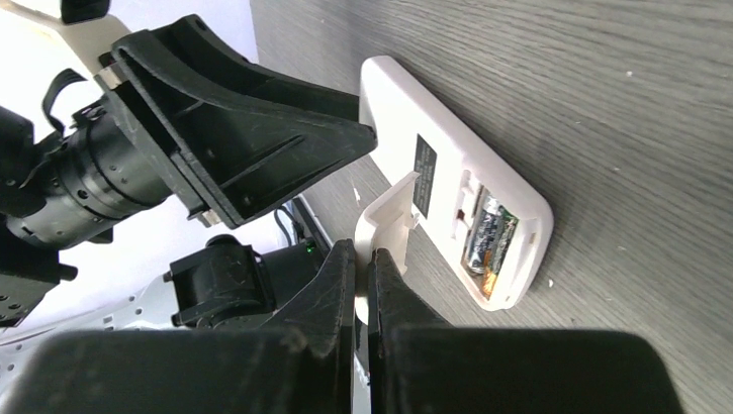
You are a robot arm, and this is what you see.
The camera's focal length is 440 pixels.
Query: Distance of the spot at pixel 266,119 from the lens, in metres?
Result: 0.21m
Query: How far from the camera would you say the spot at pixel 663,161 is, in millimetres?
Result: 105mm
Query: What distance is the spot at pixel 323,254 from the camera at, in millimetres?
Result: 464mm
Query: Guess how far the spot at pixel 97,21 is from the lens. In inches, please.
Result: 8in
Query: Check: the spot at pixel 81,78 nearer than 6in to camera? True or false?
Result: False
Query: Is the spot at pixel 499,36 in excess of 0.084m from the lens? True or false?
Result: True
